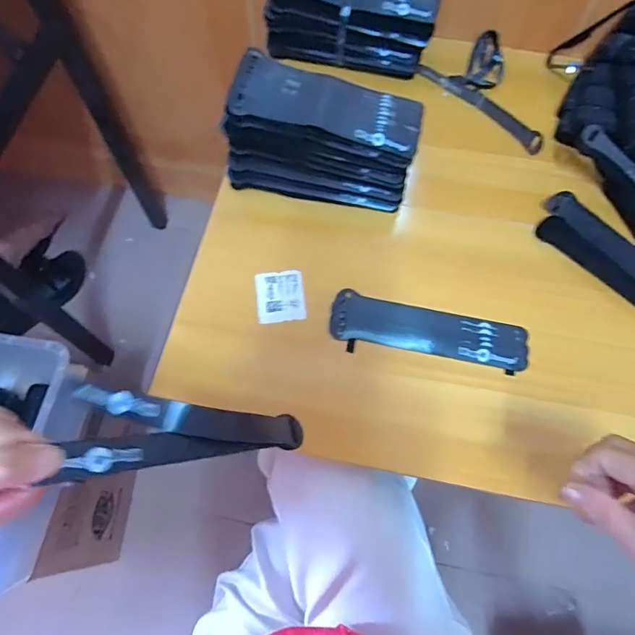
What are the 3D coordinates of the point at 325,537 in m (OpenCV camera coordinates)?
(0.007, 0.210, 0.435)

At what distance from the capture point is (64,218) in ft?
3.62

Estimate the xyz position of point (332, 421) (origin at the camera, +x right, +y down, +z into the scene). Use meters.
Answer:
(0.015, 0.104, 0.456)

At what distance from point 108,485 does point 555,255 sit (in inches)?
30.14

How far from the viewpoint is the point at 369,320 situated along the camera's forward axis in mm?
476

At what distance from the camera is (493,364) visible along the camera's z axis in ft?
1.49

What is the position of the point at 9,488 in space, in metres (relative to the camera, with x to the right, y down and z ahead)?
(-0.146, 0.081, 0.217)

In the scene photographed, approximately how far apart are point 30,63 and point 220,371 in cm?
55.1

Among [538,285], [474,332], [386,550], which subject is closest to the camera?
[386,550]

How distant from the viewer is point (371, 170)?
0.50 metres

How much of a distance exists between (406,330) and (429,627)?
0.908 ft

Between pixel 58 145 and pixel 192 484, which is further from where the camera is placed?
pixel 58 145

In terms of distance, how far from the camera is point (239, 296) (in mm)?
485

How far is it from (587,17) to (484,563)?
86.9 centimetres

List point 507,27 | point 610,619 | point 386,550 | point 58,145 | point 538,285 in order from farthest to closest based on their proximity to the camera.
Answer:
point 58,145
point 610,619
point 507,27
point 538,285
point 386,550

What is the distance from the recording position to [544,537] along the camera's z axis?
0.85 meters

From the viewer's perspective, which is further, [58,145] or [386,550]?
[58,145]

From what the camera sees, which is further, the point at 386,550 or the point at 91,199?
the point at 91,199

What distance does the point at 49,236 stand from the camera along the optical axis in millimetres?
1086

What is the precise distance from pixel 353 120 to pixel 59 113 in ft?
2.62

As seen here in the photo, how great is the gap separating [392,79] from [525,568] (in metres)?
0.86

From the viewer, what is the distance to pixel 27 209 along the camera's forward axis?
1.01 metres

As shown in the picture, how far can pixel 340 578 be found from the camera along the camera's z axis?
0.42 m
